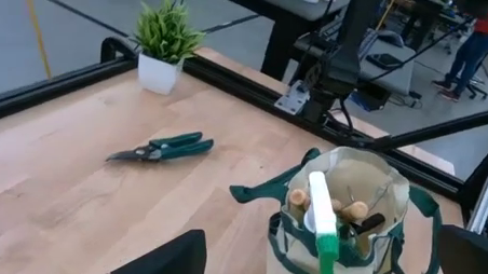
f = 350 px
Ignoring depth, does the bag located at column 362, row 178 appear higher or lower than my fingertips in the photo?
Higher.

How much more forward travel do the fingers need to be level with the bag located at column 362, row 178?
324 mm.

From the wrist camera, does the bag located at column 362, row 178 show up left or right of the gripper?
Right.

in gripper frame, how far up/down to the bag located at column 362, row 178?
Down 98 mm.

